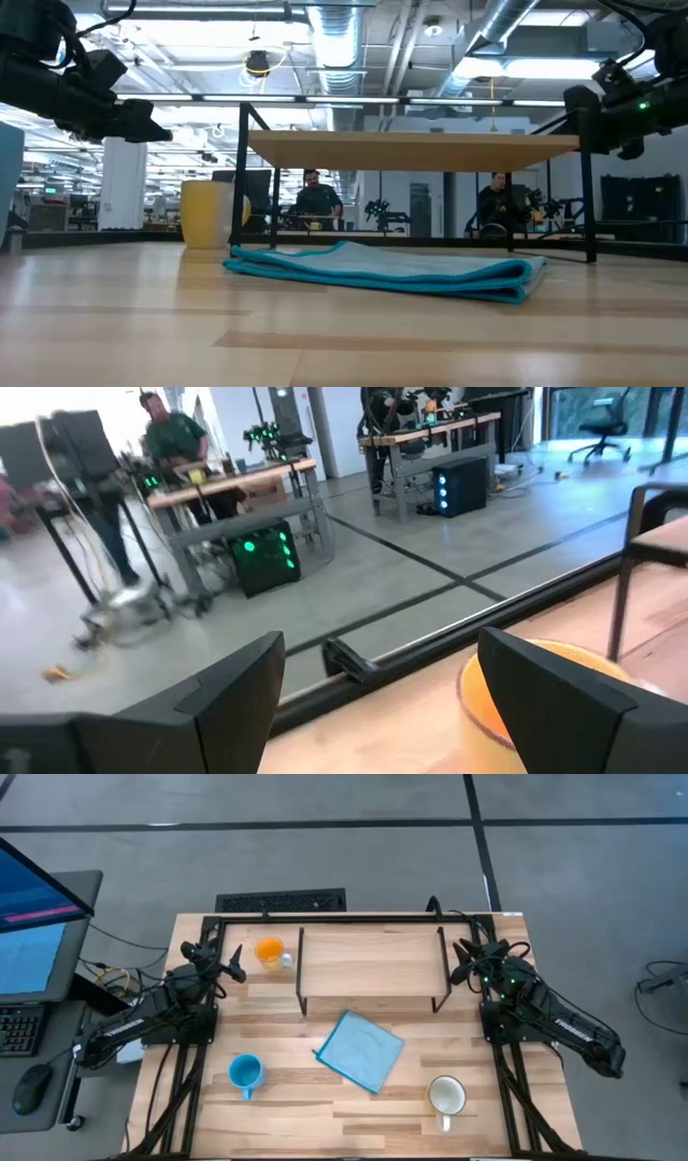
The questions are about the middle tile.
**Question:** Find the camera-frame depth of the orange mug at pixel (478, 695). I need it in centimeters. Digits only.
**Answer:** 20.5

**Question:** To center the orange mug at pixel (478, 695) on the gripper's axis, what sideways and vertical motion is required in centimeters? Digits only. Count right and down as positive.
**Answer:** (6.7, 7.7)

